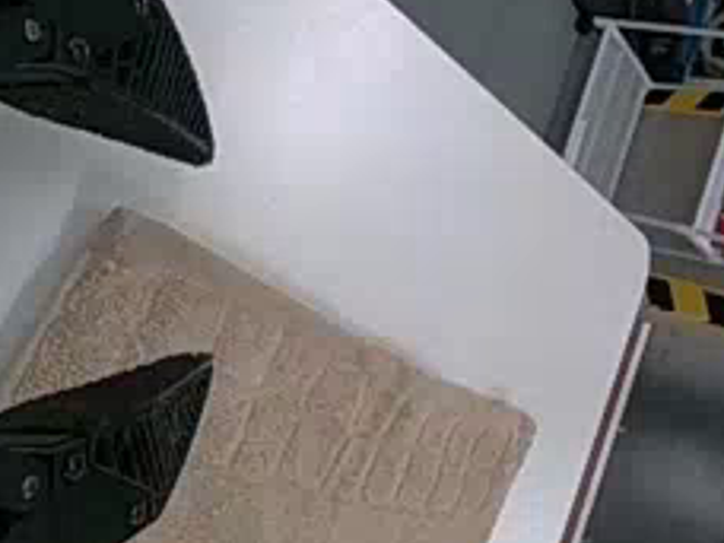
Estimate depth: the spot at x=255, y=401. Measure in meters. Around 0.281 meters.
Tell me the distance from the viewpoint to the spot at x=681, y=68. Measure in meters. Roughly 2.110 meters.
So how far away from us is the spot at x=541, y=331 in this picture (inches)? It's roughly 17.3 inches from the lens.
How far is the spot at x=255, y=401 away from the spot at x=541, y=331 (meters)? 0.224 meters or so.
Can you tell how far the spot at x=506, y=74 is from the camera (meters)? 1.727 meters or so.
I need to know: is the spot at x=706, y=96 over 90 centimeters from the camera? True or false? True.
